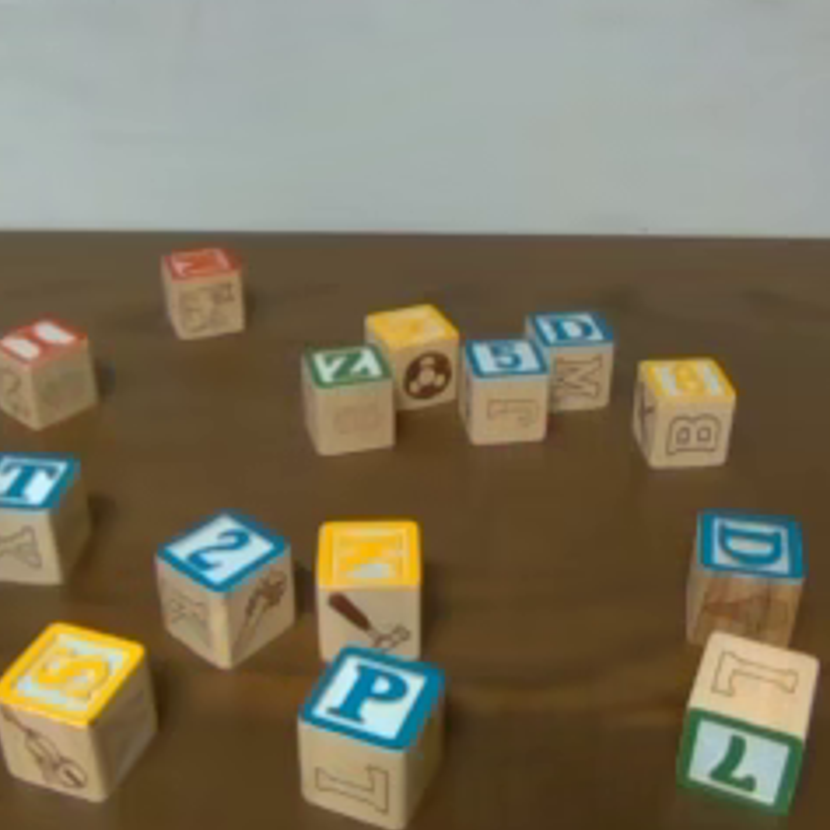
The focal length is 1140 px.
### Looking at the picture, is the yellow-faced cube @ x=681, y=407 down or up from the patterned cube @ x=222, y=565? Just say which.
Up

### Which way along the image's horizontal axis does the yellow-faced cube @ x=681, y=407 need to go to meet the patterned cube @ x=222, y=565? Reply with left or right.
Left

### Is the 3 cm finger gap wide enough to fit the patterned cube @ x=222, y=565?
Nope

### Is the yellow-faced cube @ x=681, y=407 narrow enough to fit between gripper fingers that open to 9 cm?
Yep

